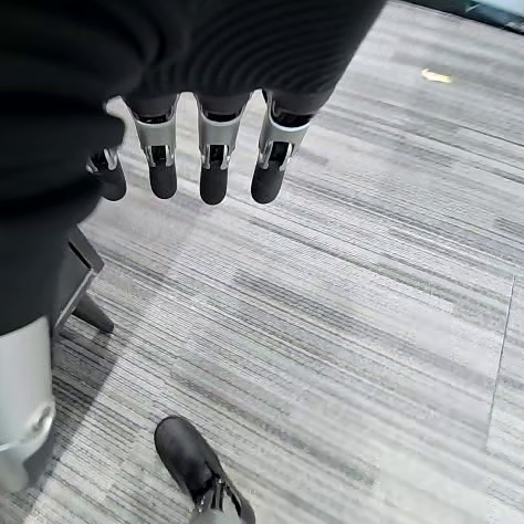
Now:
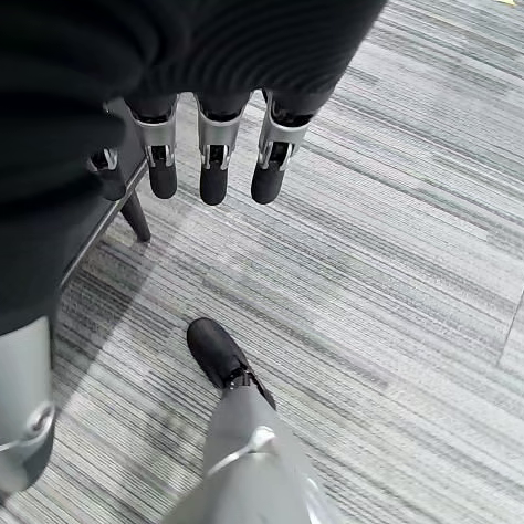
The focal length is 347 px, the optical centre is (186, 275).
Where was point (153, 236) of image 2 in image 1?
[116, 325]
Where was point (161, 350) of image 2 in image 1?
[126, 459]
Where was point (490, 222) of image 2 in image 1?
[454, 294]
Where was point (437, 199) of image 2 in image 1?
[398, 273]
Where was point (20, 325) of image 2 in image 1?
on the gripper
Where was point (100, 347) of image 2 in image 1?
[57, 459]
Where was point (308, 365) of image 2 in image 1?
[288, 464]
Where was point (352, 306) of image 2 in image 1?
[327, 393]
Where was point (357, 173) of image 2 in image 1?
[317, 250]
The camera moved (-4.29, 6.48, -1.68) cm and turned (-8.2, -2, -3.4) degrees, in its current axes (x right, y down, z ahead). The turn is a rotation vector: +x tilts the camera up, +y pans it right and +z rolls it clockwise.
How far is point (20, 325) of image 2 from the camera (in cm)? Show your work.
Same point in image 1: it moves with the camera, so can't triangulate
Depth by eye ≈ 7.0 cm
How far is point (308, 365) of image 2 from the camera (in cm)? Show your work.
Same point in image 1: (288, 464)
Lens distortion: small
Without the rotation = (288, 464) rotated by (8.2, 2, 3.4) degrees = (285, 411)
Parallax in y = 411 − 365 = 46 px
Pixels from centre = 411 − 275 = 136 px
Depth = (focal length × move down − pixels from centre × move ahead) ÷ parallax = (347 × 6.48 − 136 × (-1.68)) ÷ 46 = (2248.56 − (-228.48)) ÷ 46 = 2477.04 ÷ 46 = 53.8 cm
